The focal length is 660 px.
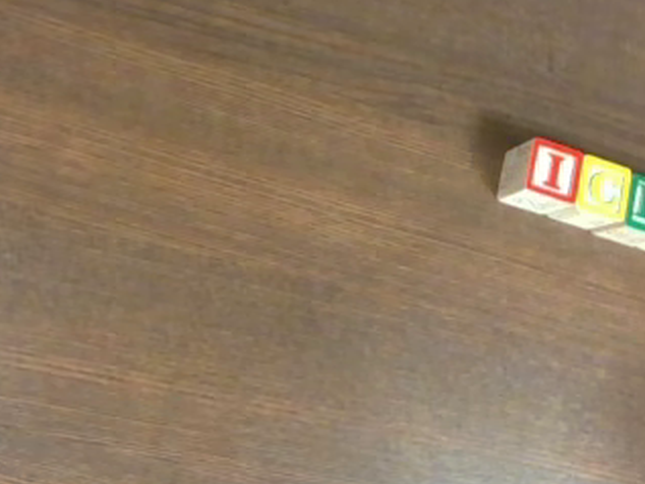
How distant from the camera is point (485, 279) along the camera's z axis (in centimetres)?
36.3

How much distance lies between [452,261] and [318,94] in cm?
11.5

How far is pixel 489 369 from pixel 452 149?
4.79 inches

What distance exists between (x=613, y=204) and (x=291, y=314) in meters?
0.18

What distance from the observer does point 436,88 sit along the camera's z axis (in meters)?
0.37

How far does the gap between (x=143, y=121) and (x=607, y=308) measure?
0.28 m

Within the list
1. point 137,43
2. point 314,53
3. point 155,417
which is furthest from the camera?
point 314,53

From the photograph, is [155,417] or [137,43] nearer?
[155,417]

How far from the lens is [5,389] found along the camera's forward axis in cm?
29.9

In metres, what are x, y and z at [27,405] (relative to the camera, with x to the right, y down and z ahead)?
(-0.135, 0.075, 0.300)

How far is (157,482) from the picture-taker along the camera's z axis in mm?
309

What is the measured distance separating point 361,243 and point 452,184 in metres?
0.06

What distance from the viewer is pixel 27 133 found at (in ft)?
1.04

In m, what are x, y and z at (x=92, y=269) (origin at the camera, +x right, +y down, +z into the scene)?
(-0.110, 0.013, 0.315)

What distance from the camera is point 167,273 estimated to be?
323 millimetres

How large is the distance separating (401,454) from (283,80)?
204 millimetres

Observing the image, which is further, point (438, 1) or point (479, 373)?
point (438, 1)

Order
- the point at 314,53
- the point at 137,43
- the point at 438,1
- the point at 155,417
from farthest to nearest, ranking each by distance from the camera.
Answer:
the point at 438,1 > the point at 314,53 > the point at 137,43 > the point at 155,417

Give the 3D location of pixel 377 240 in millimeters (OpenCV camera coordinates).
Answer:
(29, -1, 351)

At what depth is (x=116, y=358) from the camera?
312 mm

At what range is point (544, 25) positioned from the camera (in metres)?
0.40

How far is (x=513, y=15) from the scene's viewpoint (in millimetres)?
391

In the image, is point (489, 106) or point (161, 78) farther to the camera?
point (489, 106)
